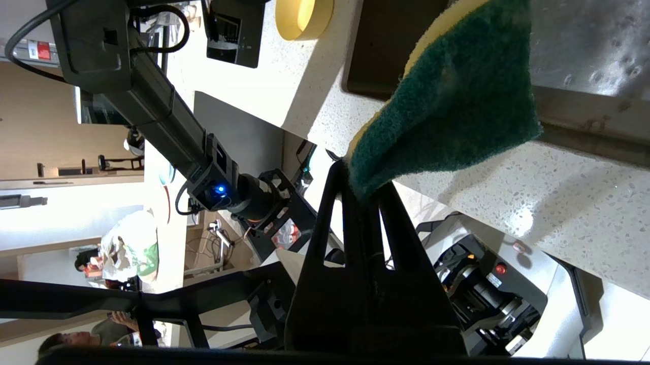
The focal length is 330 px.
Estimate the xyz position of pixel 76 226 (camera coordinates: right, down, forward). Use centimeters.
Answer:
(-225.9, 39.9, 293.8)

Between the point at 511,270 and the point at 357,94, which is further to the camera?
the point at 511,270

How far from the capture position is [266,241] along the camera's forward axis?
0.693 m

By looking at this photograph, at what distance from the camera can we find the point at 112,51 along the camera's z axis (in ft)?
1.123

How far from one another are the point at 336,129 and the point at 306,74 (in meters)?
0.135

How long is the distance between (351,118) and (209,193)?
275mm

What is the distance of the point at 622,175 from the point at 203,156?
512 mm

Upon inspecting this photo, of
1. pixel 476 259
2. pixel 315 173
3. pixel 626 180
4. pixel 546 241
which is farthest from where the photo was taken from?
pixel 315 173

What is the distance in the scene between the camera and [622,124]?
0.420 meters

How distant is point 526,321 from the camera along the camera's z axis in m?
1.002

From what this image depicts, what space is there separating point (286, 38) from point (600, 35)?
1.494 ft

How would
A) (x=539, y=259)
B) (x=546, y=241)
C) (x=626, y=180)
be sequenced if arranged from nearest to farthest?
(x=626, y=180) < (x=546, y=241) < (x=539, y=259)

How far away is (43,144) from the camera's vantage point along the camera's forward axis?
2.733 metres

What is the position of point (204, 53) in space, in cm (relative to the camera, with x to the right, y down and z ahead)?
(-36.1, -38.6, 96.6)

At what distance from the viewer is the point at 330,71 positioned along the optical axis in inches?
21.59

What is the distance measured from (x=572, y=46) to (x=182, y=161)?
59.5 centimetres

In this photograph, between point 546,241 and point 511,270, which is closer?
point 546,241

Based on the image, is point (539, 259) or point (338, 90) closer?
point (338, 90)

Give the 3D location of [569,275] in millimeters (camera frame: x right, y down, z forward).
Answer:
(621, 234, 819)

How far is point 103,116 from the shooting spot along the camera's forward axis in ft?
4.068

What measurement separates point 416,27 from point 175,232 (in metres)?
1.242

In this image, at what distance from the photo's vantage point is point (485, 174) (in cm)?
36.0

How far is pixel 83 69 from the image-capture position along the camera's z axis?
341mm
